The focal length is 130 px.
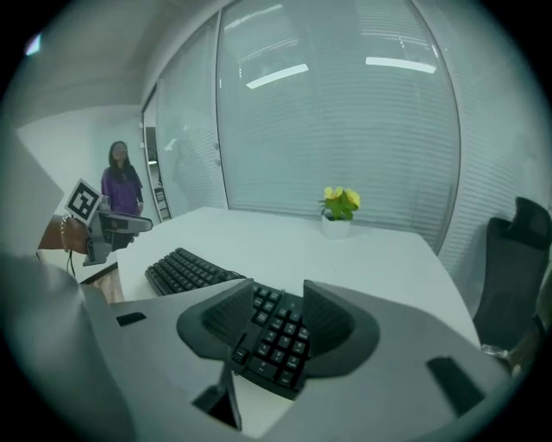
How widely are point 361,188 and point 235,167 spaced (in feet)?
1.97

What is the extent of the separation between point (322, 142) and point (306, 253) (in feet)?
1.29

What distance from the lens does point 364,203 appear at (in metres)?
0.43

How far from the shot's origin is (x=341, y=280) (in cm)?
22.7

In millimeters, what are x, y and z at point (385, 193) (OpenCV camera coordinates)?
(387, -86, 379)

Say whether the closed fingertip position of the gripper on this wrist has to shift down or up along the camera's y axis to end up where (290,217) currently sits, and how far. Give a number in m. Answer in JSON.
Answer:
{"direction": "up", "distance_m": 0.058}

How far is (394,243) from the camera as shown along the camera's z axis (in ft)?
1.01

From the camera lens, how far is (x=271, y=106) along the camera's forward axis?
17.94 inches

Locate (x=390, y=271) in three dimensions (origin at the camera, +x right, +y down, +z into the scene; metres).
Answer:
(0.252, 0.117, 0.221)

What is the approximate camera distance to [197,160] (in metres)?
0.78

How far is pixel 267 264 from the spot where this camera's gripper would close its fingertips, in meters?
0.20

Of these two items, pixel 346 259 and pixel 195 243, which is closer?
pixel 346 259

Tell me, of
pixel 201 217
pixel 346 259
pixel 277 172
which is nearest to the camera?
pixel 346 259

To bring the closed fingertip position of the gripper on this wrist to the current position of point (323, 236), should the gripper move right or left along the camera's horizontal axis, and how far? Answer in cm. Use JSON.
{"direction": "right", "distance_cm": 15.4}

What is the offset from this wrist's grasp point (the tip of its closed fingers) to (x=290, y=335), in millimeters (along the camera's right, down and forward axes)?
(26, 104, 33)

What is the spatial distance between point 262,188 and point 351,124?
0.46 m

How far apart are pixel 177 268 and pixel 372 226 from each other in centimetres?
62.0

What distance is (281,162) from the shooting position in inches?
20.99

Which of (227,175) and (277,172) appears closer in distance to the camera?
(277,172)

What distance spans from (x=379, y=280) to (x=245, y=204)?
2.174 ft

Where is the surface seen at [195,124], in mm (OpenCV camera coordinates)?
(-540, -628, 682)

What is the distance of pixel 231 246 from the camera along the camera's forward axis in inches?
15.34

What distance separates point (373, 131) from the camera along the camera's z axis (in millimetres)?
328

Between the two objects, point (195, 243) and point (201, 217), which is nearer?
point (195, 243)

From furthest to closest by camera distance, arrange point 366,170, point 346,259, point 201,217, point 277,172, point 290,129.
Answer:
point 201,217, point 277,172, point 290,129, point 366,170, point 346,259

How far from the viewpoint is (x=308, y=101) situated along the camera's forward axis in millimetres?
385

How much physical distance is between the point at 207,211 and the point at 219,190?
0.15 m
